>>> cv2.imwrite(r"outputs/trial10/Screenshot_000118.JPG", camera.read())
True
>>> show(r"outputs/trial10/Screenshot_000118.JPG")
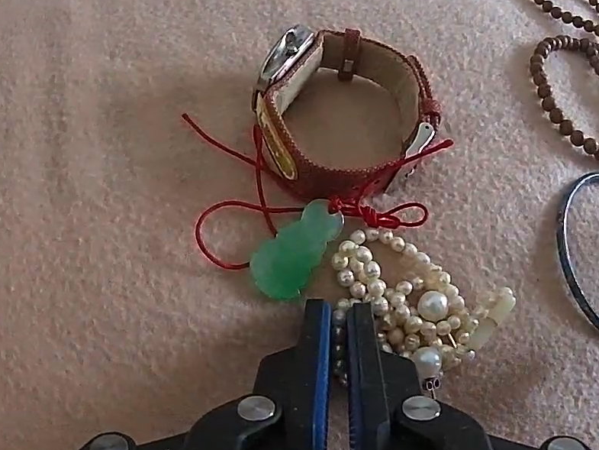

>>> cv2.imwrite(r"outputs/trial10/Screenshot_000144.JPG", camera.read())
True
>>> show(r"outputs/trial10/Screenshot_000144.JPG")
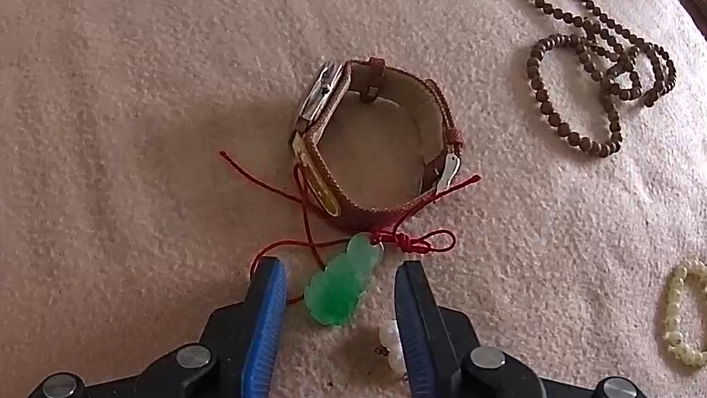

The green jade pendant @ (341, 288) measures 0.015 metres across.
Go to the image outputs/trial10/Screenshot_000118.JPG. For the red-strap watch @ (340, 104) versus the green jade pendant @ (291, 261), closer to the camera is the green jade pendant.
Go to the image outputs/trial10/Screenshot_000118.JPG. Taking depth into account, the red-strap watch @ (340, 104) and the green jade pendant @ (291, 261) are 0.062 metres apart.
